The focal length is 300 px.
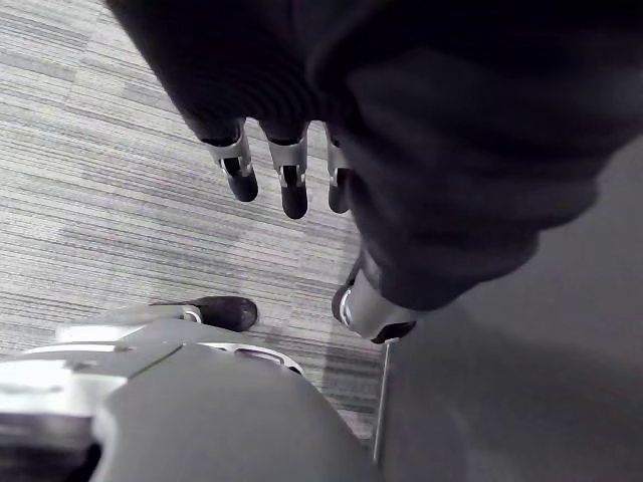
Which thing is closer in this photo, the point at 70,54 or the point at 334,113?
the point at 334,113

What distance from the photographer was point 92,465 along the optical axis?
0.106m

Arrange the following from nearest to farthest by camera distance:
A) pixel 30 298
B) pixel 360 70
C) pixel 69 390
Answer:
pixel 360 70 < pixel 69 390 < pixel 30 298

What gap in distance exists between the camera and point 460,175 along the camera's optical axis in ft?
0.197

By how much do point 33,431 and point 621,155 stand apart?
0.330m

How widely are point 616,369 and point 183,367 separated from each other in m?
0.235

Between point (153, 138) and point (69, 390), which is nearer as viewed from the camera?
point (69, 390)

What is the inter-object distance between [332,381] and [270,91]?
0.617 metres

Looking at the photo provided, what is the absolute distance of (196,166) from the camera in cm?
59.0

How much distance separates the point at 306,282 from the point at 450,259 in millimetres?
557

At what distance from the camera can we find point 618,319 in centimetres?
18.4

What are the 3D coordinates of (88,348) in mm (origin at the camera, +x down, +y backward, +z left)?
(44, -136, 108)

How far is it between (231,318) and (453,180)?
0.545 metres

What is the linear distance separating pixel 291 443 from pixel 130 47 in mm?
779

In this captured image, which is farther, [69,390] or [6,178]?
[6,178]

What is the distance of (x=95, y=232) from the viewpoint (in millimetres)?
530

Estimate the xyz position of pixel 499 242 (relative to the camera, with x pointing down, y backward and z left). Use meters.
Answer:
(-0.002, -0.070, -0.039)

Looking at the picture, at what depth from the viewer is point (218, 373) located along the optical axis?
0.084 meters

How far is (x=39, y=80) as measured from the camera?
21.03 inches

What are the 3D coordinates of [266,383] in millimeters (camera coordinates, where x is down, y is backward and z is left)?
(36, -82, 17)

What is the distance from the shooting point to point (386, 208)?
0.243ft

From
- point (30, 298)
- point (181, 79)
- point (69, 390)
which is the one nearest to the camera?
point (181, 79)

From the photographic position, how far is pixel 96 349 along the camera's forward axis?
11.0 cm
